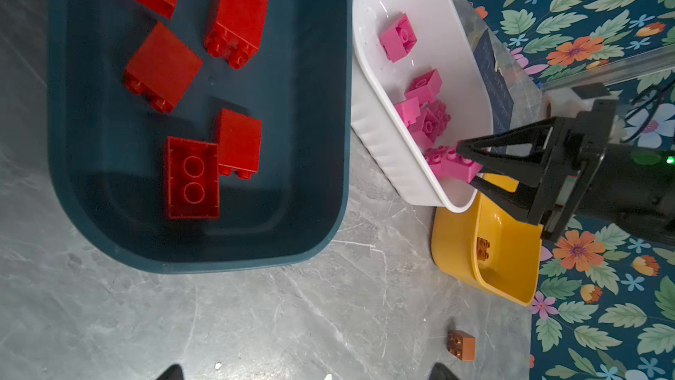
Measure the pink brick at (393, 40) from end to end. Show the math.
Actual size ~ 4.0 cm
Edge pixels: (382, 46), (413, 31)
Size in pixels = sqrt((413 - 382)**2 + (46 - 31)**2) = 34 px
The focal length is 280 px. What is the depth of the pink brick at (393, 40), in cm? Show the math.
Depth = focal length * actual size / size in pixels = 280 * 4.0 / 34 = 32.9 cm
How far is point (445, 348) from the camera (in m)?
0.412
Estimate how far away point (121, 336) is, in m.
0.179
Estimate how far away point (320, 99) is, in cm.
22.0
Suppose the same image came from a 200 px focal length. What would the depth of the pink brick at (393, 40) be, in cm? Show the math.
Depth = focal length * actual size / size in pixels = 200 * 4.0 / 34 = 23.5 cm
